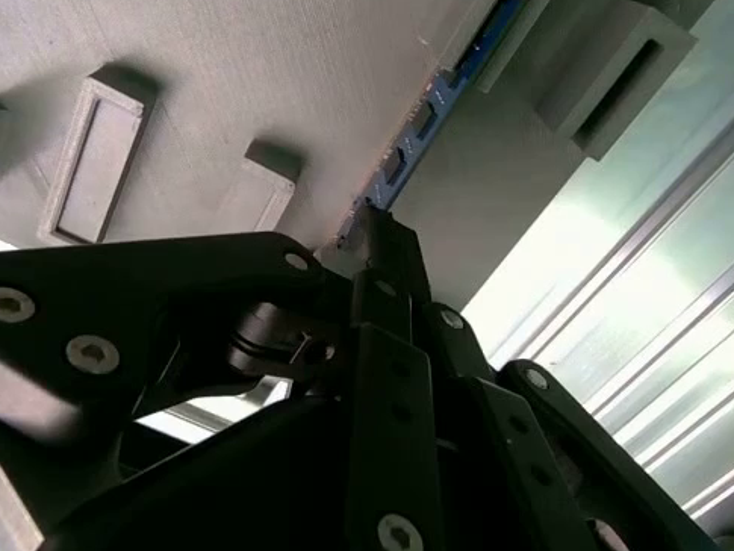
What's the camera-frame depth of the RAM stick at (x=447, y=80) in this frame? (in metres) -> About 0.153 meters
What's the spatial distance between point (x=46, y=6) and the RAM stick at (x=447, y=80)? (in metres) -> About 0.109 meters
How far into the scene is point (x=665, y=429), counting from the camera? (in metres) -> About 0.248 meters
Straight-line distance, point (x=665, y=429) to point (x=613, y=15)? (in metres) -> About 0.170 meters
